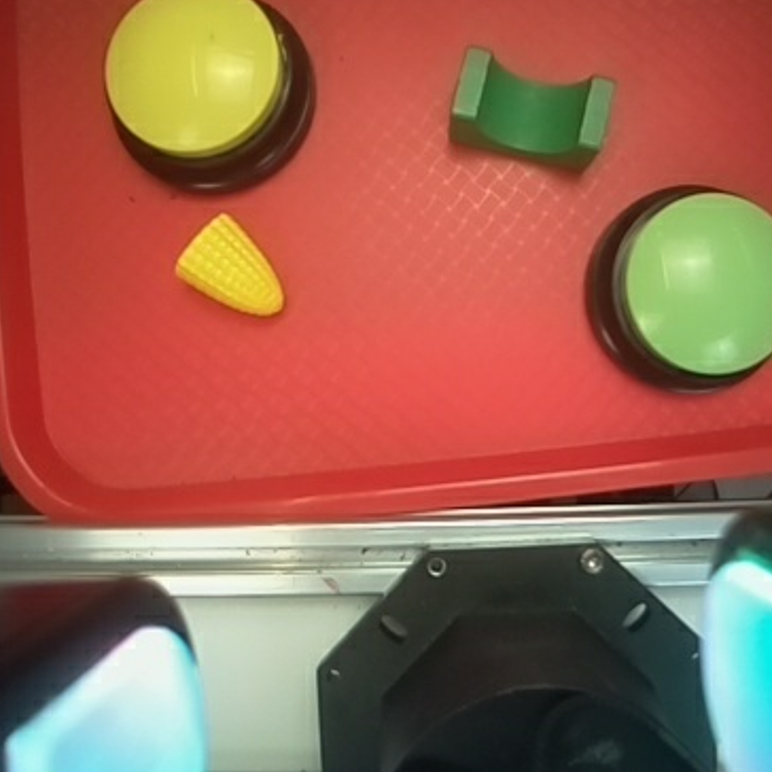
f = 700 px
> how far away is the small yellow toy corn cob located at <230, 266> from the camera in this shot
It's 10.6 inches away.
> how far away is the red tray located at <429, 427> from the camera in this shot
It's 11.3 inches away.
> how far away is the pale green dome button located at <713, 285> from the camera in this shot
It's 9.8 inches away.
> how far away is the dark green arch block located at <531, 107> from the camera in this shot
It's 10.6 inches away.
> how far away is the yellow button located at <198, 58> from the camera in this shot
It's 10.0 inches away.
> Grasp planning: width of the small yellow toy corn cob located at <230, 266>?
1.0 inches
